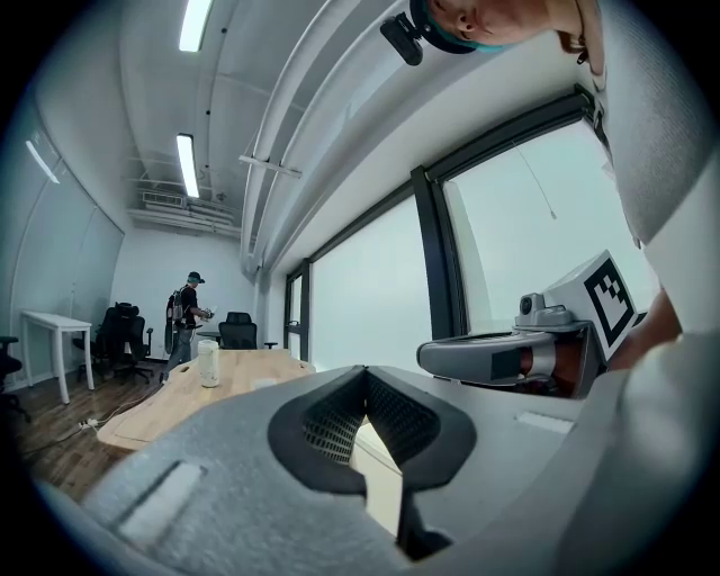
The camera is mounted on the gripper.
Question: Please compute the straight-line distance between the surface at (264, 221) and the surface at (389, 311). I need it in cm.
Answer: Close to 149.9 cm.

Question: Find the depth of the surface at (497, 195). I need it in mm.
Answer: The camera is 562 mm from the surface at (497, 195).

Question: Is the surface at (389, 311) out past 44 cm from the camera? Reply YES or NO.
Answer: YES

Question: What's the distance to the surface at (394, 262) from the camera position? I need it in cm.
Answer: It's 100.2 cm away.

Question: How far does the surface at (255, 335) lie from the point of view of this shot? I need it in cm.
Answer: I'd say 206.4 cm.

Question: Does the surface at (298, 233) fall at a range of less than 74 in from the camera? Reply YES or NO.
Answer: YES

